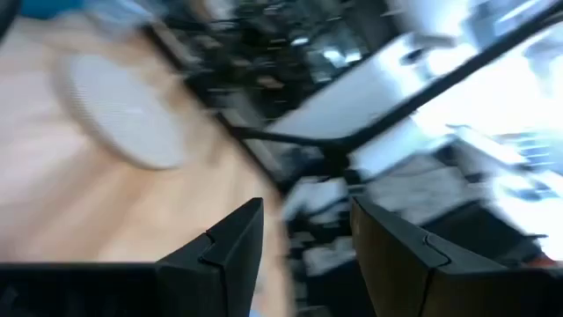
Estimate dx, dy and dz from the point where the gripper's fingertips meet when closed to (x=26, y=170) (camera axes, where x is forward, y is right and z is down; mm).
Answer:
(132, -231, -12)

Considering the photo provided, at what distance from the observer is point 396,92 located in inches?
109.80

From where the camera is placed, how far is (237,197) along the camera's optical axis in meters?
0.575

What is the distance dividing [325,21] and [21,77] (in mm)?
2483

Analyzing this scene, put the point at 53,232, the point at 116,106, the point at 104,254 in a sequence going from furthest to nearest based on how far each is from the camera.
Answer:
the point at 116,106 → the point at 104,254 → the point at 53,232

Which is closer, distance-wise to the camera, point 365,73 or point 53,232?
point 53,232

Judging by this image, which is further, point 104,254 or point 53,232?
point 104,254

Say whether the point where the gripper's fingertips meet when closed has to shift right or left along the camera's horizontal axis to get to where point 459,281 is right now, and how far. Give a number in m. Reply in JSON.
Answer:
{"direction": "right", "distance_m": 0.021}

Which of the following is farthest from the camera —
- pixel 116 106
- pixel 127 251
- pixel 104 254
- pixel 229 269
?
pixel 116 106

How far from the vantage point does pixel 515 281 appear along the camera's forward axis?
0.130 ft

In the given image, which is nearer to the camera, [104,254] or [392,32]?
[104,254]

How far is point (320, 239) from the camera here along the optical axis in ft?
3.021

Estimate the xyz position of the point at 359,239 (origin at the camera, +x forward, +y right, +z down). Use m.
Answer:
(0.095, 0.025, 0.026)

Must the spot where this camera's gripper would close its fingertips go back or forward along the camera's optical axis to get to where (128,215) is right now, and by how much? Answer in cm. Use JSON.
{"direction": "forward", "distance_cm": 20.1}

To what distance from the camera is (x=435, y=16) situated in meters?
2.413

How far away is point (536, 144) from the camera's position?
2503 millimetres

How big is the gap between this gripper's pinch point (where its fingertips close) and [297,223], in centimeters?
80.0

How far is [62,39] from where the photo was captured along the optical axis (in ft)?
1.256

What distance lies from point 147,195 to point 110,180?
5.0cm

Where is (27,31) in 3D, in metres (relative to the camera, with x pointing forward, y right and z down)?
(0.336, -0.305, -0.155)

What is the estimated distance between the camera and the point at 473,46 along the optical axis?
238.7 cm

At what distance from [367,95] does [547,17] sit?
2.226 meters

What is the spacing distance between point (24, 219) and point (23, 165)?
5.2 cm

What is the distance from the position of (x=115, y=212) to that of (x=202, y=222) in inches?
5.61

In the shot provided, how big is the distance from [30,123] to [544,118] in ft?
10.924

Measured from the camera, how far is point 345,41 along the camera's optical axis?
252.0cm

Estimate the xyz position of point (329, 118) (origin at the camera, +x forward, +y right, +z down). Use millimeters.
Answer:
(2901, 465, -439)
